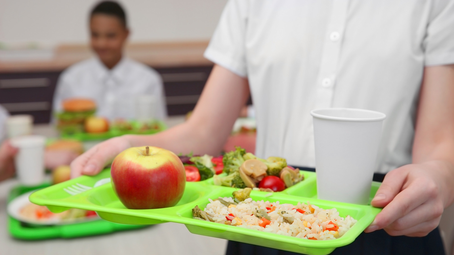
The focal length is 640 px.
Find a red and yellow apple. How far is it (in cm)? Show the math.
Pixel: (147, 178)
Edge pixels: (110, 172), (185, 182)
Size in pixels = sqrt((185 - 110)^2 + (182 - 172)^2) = 76 px
True size ≈ 8.9 cm
Distance from the camera = focal length * true size / size in pixels = 640 * 8.9 / 76 = 74.9 cm
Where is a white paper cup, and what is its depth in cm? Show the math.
Pixel: (346, 152)
Edge pixels: (343, 201), (348, 109)
Size in pixels = sqrt((348 - 343)^2 + (201 - 109)^2) = 92 px
True size ≈ 10.7 cm
Distance from the camera = focal length * true size / size in pixels = 640 * 10.7 / 92 = 74.4 cm
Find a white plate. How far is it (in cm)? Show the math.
Pixel: (49, 221)
Edge pixels: (8, 206), (98, 218)
Size in pixels = sqrt((98 - 8)^2 + (218 - 206)^2) = 91 px
True size ≈ 17.5 cm
Distance from the camera = focal length * true size / size in pixels = 640 * 17.5 / 91 = 123.1 cm
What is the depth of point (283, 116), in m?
0.956
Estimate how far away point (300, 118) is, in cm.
94.2
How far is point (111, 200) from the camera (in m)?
0.799
